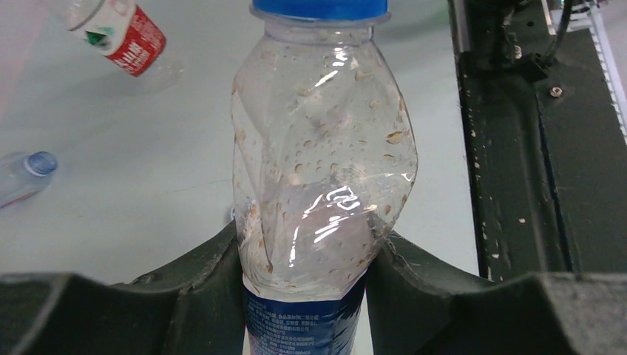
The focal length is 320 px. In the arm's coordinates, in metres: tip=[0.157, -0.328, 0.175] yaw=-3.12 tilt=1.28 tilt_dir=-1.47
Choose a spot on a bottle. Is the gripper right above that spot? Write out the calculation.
Bottle: at (325, 157)
Going straight down, the gripper lands at: (310, 215)
Error right in the image ≈ 0.024 m
Error up in the image ≈ -0.003 m
Image right, in the arm's axes = (cos(yaw), sin(yaw)) = (cos(-3.12), sin(-3.12)) = (-1.000, -0.022)
Image up, in the arm's axes = (-sin(yaw), cos(yaw)) = (0.022, -1.000)
Move = error right × image right + error up × image up = 0.024 × (-1.000, -0.022) + (-0.003) × (0.022, -1.000) = (-0.024, 0.002) m
Target = tip + move = (0.157, -0.328) + (-0.024, 0.002) = (0.133, -0.326) m
Length of the move = √((-0.024)² + 0.002²) = 0.024 m
Lined up (within 0.02 m)? 0.024 ≥ 0.02, so no
